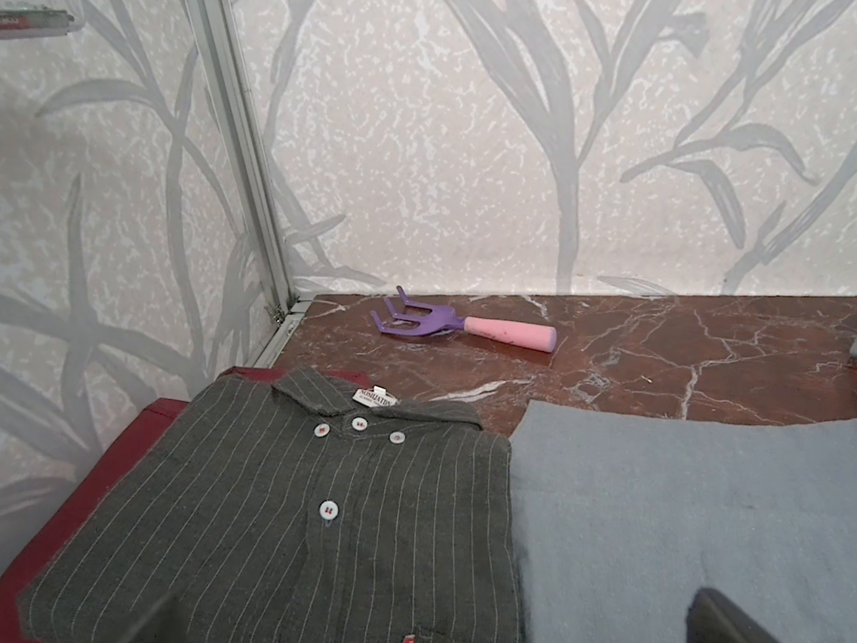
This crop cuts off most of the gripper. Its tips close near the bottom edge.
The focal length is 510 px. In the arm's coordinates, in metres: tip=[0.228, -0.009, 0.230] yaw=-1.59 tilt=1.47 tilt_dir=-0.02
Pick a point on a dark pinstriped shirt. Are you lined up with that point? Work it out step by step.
Dark pinstriped shirt: pixel (310, 595)
Where the gripper would land if it went straight down: below the picture
Gap right in the picture ≈ -0.072 m
Gap up in the picture ≈ 0.111 m
Picture right, in the arm's axes = (cos(yaw), sin(yaw)) = (cos(-1.59), sin(-1.59)) = (-0.019, -1.000)
Picture up, in the arm's axes = (-sin(yaw), cos(yaw)) = (1.000, -0.019)
Move = gap right * picture right + gap up * picture up = -0.072 * (-0.019, -1.000) + 0.111 * (1.000, -0.019) = (0.112, 0.070) m
Goal = tip + move = (0.228, -0.009) + (0.112, 0.070) = (0.340, 0.061) m
Length of the move = sqrt(0.112^2 + 0.070^2) = 0.132 m
Lined up (within 0.02 m)? 0.132 >= 0.02, so no
